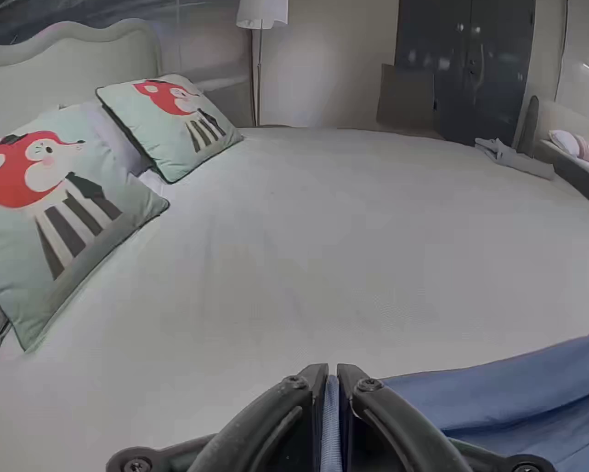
<question>How far away does the surface at (308,89) sit from the point where this was shot? Use cm. Digits only.</question>
<answer>229.1</answer>
<question>Now determine: the surface at (167,290) or the surface at (215,425), which is farther from the camera?</question>
<answer>surface at (167,290)</answer>
<question>What is the distance between the camera and the surface at (564,322)? Use cm. Digits only.</question>
<answer>21.9</answer>
<question>If I'm looking through this camera, how far away is the surface at (189,83)? Use cm. Digits only.</question>
<answer>85.3</answer>
<question>Estimate depth: the surface at (195,180). Use cm. Digits only.</question>
<answer>67.2</answer>
<question>How far is the surface at (418,66) from me, looking through this camera? Use cm. Digits only.</question>
<answer>198.1</answer>
